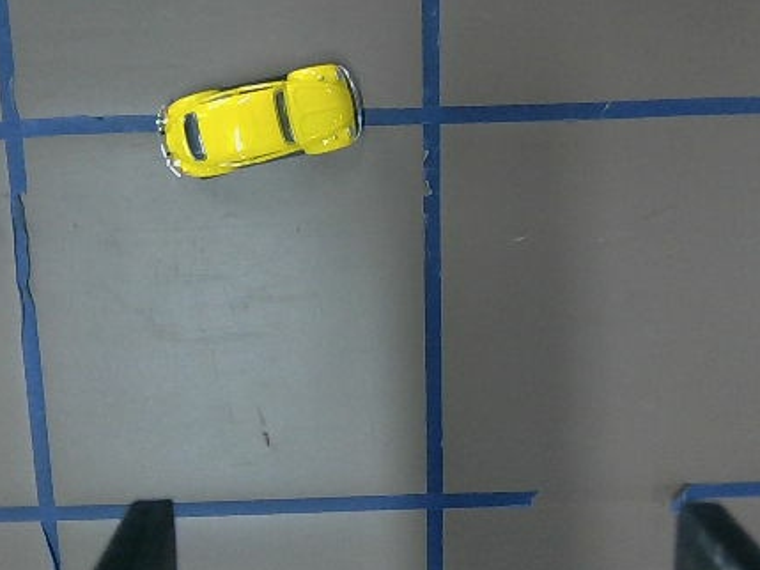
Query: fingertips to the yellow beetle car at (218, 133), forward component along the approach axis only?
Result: 30.3 cm
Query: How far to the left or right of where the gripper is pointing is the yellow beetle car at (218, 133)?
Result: 8.9 cm to the left
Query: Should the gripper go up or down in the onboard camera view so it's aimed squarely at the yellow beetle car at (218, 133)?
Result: Up
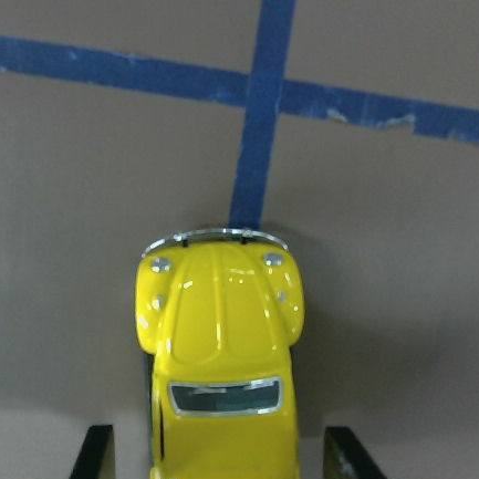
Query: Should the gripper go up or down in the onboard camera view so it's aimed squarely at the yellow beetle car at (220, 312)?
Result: Up
